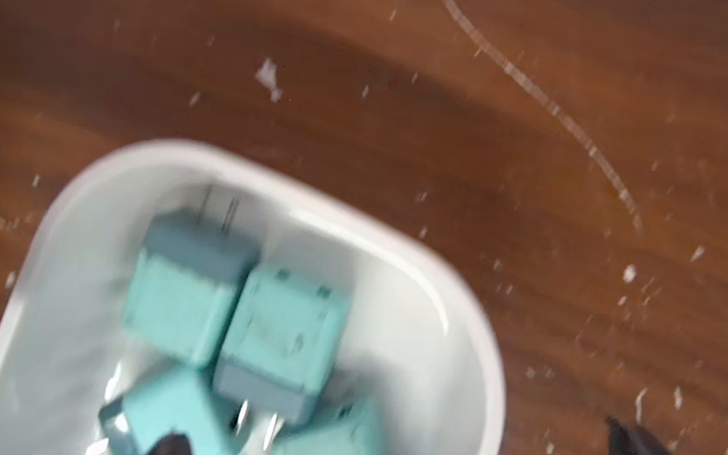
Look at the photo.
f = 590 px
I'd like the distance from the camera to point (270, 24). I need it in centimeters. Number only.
24.5
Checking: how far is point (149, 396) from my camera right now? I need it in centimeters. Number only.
23.5
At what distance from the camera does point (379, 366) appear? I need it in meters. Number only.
0.256
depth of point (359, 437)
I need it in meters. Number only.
0.226
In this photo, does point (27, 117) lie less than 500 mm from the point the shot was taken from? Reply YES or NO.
YES
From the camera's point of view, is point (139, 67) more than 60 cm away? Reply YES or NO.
NO
